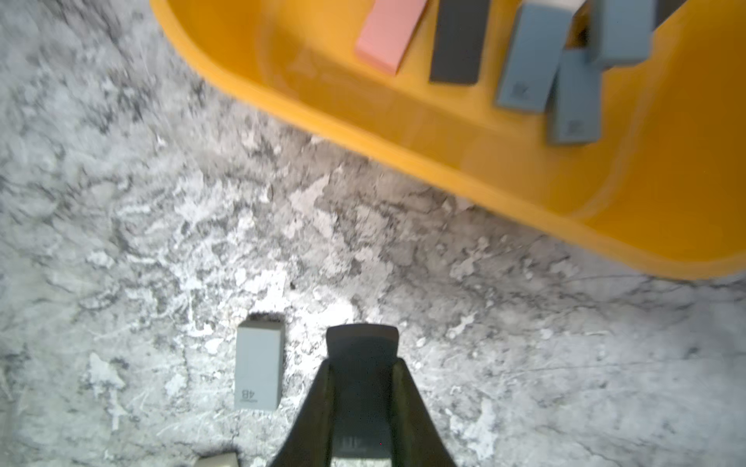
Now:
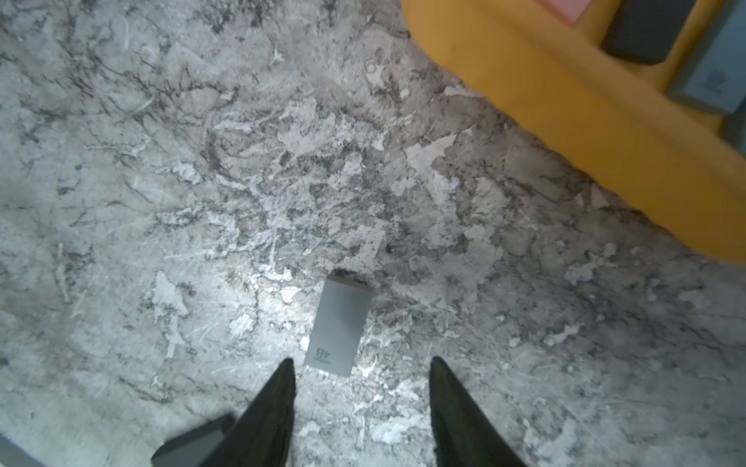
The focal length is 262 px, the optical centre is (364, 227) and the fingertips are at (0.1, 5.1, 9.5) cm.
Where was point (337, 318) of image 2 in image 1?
[255, 359]
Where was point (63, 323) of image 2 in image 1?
[11, 421]
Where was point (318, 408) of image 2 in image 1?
[260, 443]
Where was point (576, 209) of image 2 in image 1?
[446, 214]
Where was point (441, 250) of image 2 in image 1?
[339, 276]
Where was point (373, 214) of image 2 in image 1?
[272, 258]
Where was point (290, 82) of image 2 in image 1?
[177, 161]
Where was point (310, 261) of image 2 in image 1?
[226, 312]
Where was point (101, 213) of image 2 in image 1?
[28, 313]
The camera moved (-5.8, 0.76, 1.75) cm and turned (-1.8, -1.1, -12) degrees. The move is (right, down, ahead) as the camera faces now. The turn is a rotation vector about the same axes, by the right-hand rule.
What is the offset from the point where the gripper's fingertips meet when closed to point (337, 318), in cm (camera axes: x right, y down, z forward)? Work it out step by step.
In image 1: (255, 359)
Lens distortion: small
With the camera's turn undone = (255, 359) rotated by (1.8, 1.1, 12) degrees = (239, 324)
Disparity in x = 239 - 337 = -98 px
Pixels from centre = 239 - 364 = -125 px
Depth = (focal length * move right - pixels from centre * move ahead) / disparity = (262 * (-5.8) - (-125) * 1.75) / (-98) = (-1519.6 - (-218.75)) / (-98) = -1300.85 / (-98) = 13.3 cm
Right of the camera ~ -1.4 cm
Down from the camera ~ 4.3 cm
From the fingertips = (right, down, depth) - fingertips = (-1.4, 4.3, 13.3) - (0.1, 5.1, 9.5) = (-1.5, -0.8, 3.8) cm
Between the fingers? no
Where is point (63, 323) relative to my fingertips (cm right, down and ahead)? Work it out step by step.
In image 1: (11, 421)
Lens distortion: small
With the camera's turn undone = (11, 421) rotated by (1.8, 1.1, 12) degrees = (1, 331)
Disparity in x = 1 - 63 = -62 px
Pixels from centre = 1 - 364 = -363 px
Depth = (focal length * move right - pixels from centre * move ahead) / disparity = (262 * (-5.8) - (-363) * 1.75) / (-62) = (-1519.6 - (-635.25)) / (-62) = -884.35 / (-62) = 14.3 cm
Right of the camera ~ -16.5 cm
Down from the camera ~ 4.9 cm
From the fingertips = (right, down, depth) - fingertips = (-16.5, 4.9, 14.3) - (0.1, 5.1, 9.5) = (-16.6, -0.2, 4.8) cm
Between the fingers? no
